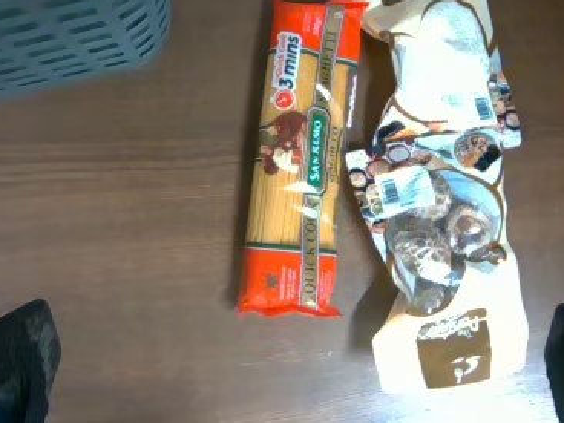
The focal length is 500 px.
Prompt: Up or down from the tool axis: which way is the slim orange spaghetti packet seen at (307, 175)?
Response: down

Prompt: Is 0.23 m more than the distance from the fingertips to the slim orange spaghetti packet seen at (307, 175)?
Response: no

